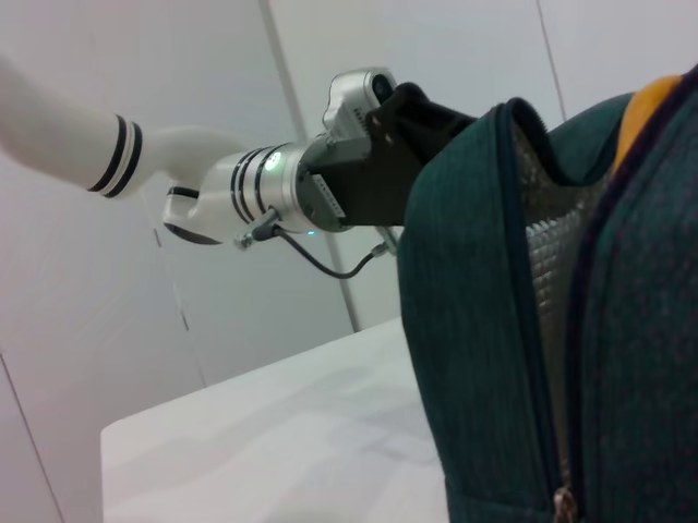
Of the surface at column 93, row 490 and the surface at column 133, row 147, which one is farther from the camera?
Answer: The surface at column 93, row 490.
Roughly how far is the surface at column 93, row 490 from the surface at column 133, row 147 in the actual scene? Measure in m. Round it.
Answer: 1.1 meters.
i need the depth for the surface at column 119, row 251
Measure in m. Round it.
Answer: 1.4 meters.
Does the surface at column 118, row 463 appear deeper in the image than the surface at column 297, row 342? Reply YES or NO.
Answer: NO.
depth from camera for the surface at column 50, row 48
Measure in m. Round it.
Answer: 1.3 meters.
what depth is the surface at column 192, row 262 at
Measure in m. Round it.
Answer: 1.4 meters.
